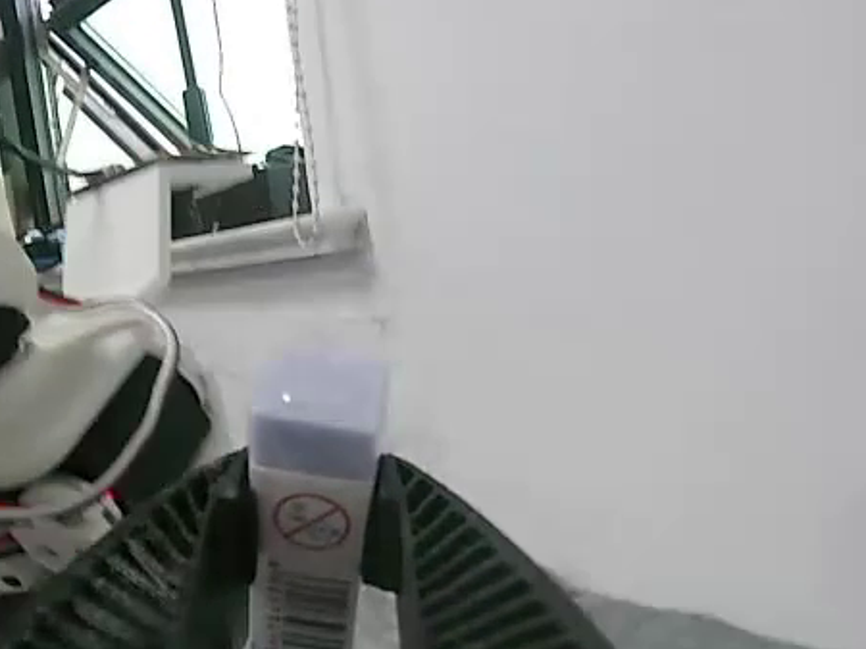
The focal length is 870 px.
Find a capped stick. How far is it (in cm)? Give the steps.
Pixel: (310, 559)
Edges: (261, 527), (365, 536)
Apparent size = √((365 - 261)² + (536 - 527)²) = 104 px
Actual size ≈ 1.5 cm
Depth = focal length × actual size / apparent size = 870 × 1.5 / 104 = 12.5 cm
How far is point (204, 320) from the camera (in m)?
0.877
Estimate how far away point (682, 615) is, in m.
0.499
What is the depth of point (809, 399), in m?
0.429
